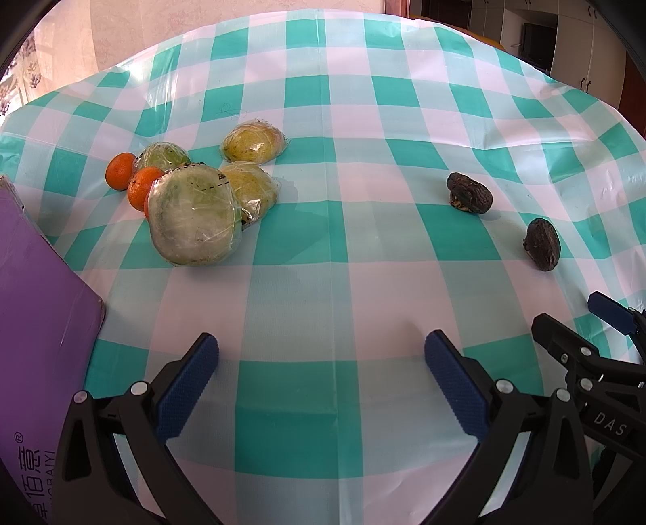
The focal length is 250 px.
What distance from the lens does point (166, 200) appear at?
0.12 metres

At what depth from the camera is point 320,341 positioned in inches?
4.65

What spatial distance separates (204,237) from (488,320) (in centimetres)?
16.8

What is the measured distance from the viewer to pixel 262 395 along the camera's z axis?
102mm

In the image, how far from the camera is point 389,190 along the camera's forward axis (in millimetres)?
189

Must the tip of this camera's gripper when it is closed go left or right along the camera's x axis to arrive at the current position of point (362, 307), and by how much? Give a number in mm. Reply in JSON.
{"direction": "right", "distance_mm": 21}

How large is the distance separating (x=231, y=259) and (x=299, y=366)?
0.08 m

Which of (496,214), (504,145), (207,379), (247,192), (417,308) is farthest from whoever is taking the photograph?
(504,145)

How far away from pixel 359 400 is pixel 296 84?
13.43 inches

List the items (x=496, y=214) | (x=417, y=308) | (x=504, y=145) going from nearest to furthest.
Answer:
(x=417, y=308) < (x=496, y=214) < (x=504, y=145)

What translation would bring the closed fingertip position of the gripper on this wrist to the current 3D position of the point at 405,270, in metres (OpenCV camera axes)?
(0.050, -0.032, 0.012)

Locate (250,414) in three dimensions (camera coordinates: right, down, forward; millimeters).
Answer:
(-33, 68, 96)

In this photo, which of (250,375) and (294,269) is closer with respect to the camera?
(250,375)

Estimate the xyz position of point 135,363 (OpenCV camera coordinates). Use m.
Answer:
(-0.108, 0.056, 0.106)

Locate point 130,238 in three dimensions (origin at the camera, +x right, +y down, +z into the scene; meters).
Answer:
(-0.164, -0.024, 0.165)

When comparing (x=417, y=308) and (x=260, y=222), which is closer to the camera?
(x=417, y=308)

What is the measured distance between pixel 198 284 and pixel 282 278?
0.05m

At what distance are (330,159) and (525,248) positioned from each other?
18.9 centimetres

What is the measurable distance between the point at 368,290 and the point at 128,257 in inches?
7.04

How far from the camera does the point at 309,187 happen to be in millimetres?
191

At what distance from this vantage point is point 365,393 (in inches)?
4.01

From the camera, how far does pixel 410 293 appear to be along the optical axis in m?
0.13

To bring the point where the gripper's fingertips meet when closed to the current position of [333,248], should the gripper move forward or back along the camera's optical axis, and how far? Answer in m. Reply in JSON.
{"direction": "forward", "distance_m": 0.022}

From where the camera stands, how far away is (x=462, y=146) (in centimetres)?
24.4

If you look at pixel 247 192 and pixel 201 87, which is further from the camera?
pixel 201 87

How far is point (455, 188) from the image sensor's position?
165 millimetres

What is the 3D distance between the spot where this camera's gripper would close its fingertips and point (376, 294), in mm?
36
